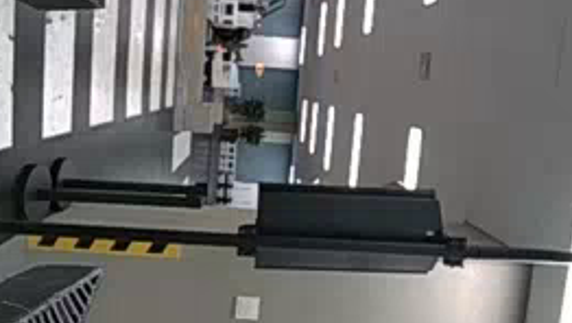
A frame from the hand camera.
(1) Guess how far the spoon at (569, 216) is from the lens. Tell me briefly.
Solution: I can't find the spoon in this picture.
